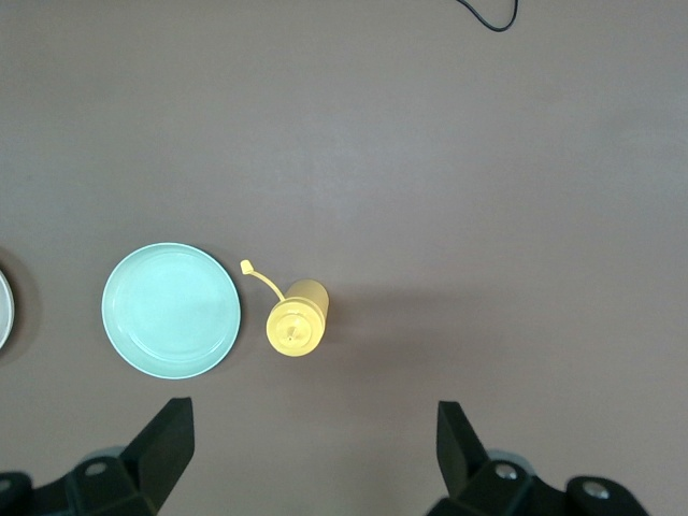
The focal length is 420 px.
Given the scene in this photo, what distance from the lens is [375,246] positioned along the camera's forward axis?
0.606 metres

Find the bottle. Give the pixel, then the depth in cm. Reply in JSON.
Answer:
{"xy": [295, 319], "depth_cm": 44.5}

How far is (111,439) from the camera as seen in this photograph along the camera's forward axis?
636 millimetres

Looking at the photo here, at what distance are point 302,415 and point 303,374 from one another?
0.065 metres

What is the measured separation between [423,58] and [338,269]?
321 mm

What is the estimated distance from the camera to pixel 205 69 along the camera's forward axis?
0.582 metres

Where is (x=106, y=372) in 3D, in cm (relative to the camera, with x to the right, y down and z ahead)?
(-36.3, 17.1, 62.5)

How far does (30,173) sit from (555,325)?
31.51 inches

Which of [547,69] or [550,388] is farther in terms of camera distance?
[550,388]

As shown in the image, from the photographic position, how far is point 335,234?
0.605m

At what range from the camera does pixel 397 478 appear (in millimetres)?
641

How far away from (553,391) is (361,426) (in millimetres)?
295

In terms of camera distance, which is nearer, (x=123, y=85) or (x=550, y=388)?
(x=123, y=85)

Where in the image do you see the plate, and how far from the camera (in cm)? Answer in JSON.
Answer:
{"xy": [171, 311], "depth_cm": 60.7}

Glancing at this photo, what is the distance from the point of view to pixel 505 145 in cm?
59.3

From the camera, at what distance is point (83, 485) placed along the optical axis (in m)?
0.099

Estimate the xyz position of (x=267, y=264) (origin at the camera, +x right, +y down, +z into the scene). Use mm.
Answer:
(-116, 8, 609)

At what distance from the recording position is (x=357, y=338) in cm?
61.9
